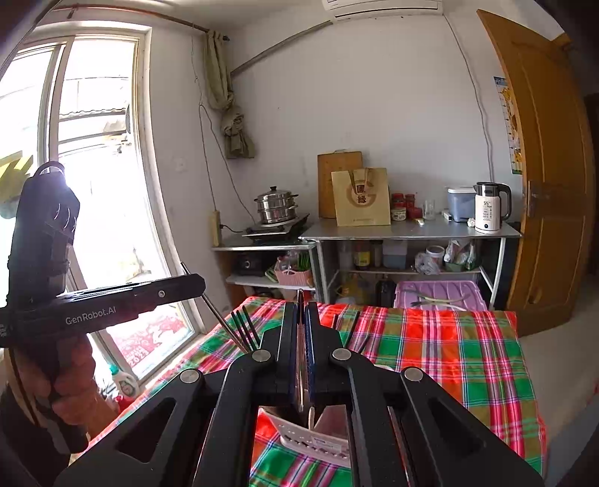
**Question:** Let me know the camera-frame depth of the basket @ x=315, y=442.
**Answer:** About 0.22 metres

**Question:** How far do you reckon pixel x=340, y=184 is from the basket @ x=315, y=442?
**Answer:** About 1.20 metres

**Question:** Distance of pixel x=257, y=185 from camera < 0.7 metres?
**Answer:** No

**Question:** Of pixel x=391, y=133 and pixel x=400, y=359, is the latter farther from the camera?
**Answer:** No

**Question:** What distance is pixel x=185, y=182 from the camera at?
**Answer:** About 1.28 metres

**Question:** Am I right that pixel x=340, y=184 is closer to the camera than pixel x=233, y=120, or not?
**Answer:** Yes

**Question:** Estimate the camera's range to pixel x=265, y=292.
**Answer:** About 1.68 metres

